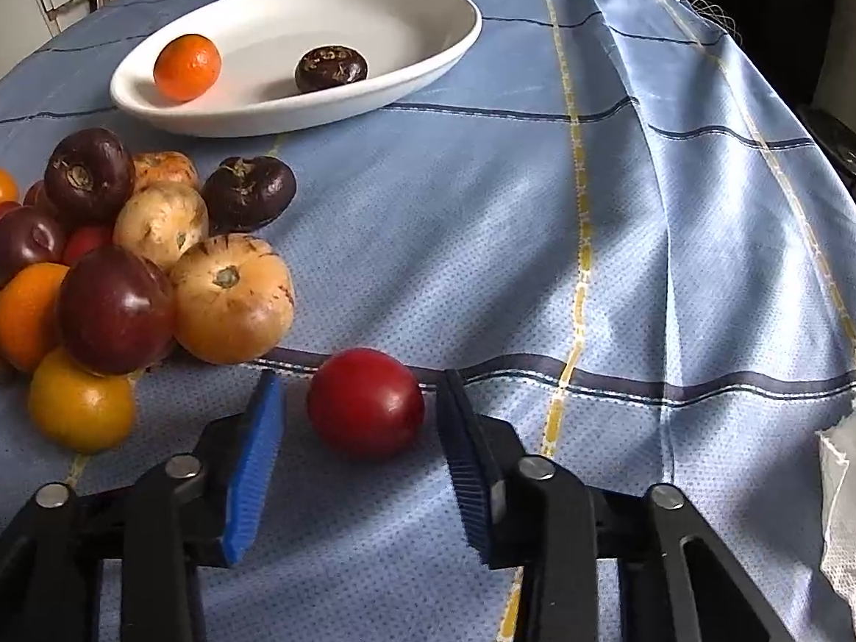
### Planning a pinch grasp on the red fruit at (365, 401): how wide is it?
I'd say 3.2 centimeters.

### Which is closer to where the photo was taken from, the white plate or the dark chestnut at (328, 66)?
The dark chestnut is in front.

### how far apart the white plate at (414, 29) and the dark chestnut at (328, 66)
My estimate is 11.8 centimeters.

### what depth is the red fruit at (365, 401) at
It's about 11.4 centimeters away.

